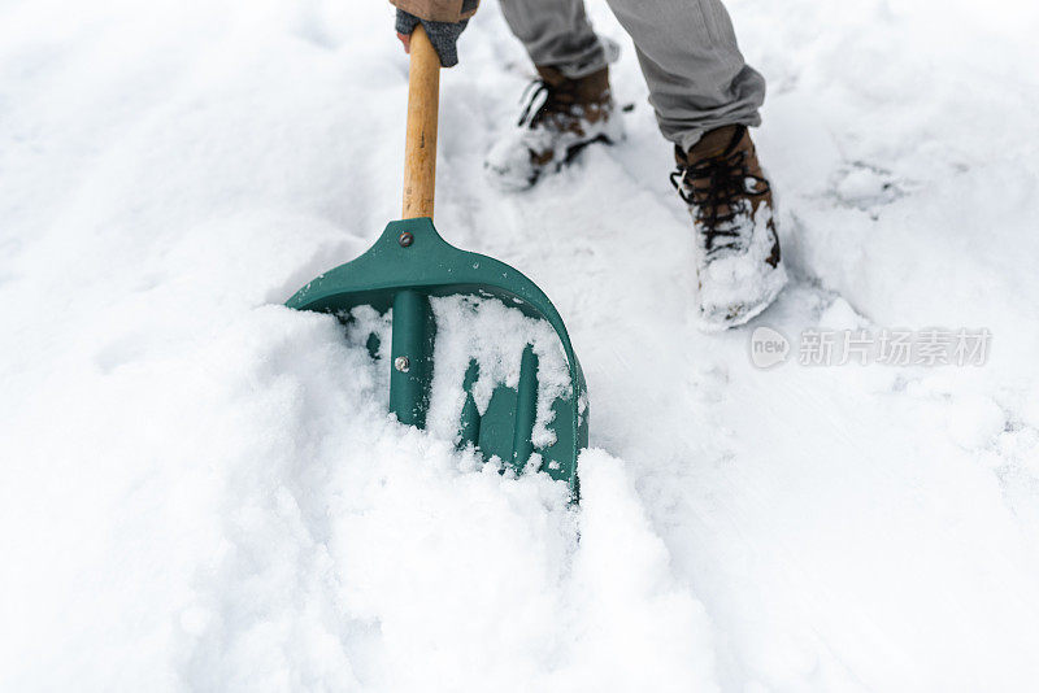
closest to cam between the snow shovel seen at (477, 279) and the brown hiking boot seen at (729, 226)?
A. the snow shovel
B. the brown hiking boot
A. the snow shovel
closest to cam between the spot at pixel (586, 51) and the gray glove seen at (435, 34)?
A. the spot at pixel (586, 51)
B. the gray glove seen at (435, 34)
B. the gray glove seen at (435, 34)
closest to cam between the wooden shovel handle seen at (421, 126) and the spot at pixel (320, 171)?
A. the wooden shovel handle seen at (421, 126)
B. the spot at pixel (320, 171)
A. the wooden shovel handle seen at (421, 126)
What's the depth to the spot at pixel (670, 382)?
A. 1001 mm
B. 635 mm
A. 1001 mm
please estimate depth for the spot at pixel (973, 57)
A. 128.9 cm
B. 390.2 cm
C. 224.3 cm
A. 128.9 cm
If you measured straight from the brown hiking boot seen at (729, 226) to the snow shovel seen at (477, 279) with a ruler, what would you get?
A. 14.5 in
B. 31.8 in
A. 14.5 in
